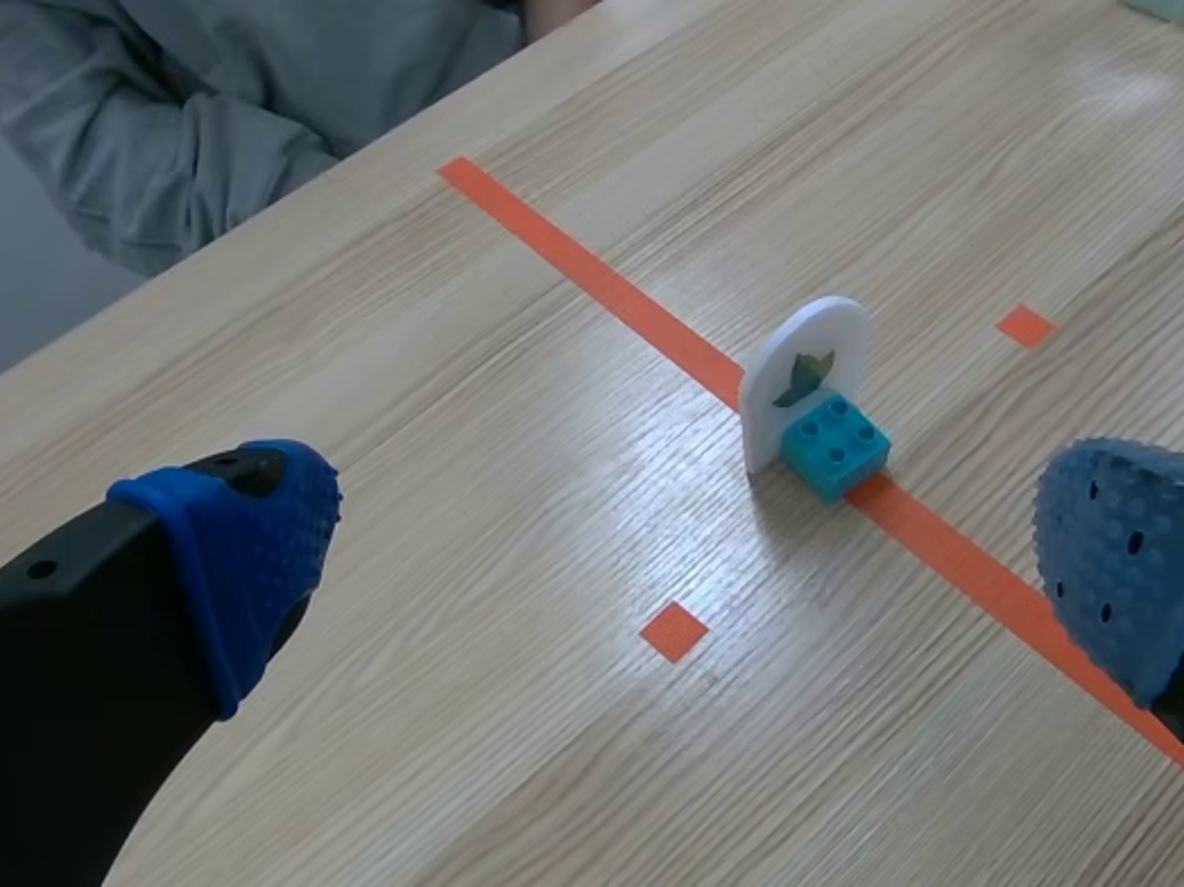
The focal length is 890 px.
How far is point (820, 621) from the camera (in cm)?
34.7
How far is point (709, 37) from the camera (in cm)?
58.3
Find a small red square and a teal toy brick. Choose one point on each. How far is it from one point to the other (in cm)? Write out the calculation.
Small red square: pixel (678, 630), depth ≈ 35.6 cm
Teal toy brick: pixel (831, 446), depth ≈ 36.3 cm
Difference across the image ≈ 9.7 cm
Depth difference = 36.3 − 35.6 = 0.7 cm
Distance = √(difference across the image² + depth difference²) = √(9.7² + 0.7²) = 9.7 cm
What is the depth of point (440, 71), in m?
0.776
